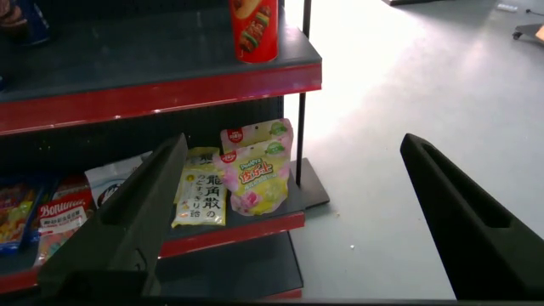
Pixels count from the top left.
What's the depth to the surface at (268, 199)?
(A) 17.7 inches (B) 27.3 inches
(B) 27.3 inches

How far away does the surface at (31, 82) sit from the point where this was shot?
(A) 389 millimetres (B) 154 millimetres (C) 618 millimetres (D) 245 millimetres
(A) 389 millimetres

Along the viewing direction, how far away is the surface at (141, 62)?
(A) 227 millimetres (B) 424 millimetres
(B) 424 millimetres

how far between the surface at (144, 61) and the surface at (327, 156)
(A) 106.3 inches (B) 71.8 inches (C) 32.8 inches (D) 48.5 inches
(D) 48.5 inches

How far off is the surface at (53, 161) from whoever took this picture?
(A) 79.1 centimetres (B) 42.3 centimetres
(A) 79.1 centimetres

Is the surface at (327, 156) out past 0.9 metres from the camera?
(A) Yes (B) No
(A) Yes

